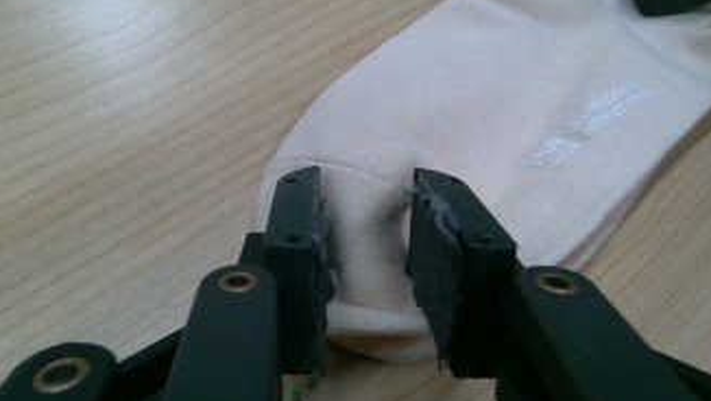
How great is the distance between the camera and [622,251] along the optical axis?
12.3 cm

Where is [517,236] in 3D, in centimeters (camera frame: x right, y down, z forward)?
(3.5, 0.8, 10.5)

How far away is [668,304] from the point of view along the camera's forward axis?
0.121 meters

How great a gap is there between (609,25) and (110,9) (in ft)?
0.535

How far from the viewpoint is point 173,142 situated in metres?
0.124

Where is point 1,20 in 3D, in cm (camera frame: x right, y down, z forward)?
(-11.1, -5.6, 13.9)

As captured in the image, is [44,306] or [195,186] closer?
[44,306]

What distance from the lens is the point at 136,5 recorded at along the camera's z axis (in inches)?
5.91

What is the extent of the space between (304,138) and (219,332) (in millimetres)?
60

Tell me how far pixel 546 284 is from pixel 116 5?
152mm

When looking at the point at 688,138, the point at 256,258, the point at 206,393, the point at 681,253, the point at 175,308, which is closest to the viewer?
the point at 206,393

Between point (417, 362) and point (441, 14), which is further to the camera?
point (441, 14)

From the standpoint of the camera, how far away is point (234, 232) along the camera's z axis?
113mm

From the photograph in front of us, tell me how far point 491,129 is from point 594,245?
0.037 m

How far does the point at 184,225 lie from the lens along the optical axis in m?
0.112

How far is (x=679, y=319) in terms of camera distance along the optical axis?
11.9 cm

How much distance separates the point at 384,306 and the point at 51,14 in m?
0.139

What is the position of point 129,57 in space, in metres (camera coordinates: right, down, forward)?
(-0.068, -0.043, 0.138)

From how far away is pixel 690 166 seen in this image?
146 mm

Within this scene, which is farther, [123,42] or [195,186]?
[123,42]

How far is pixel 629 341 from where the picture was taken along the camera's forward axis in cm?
6.0

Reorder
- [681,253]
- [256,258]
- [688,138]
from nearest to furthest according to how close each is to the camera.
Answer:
[256,258]
[681,253]
[688,138]

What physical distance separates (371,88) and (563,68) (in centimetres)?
6.2
